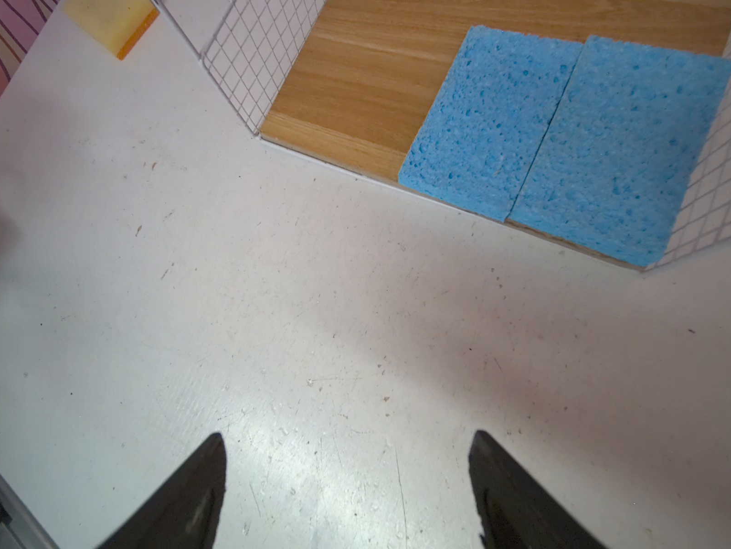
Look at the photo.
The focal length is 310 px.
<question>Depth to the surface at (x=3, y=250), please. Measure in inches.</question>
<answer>12 inches.</answer>
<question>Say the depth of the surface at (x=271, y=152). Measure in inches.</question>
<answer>11 inches.</answer>
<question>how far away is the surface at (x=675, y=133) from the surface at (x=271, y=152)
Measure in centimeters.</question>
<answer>27 centimeters.</answer>
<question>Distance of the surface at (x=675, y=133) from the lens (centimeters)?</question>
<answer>19 centimeters.</answer>
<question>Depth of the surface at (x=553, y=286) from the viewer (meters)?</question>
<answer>0.21 meters.</answer>
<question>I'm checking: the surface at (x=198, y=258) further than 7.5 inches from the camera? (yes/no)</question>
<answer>Yes.</answer>
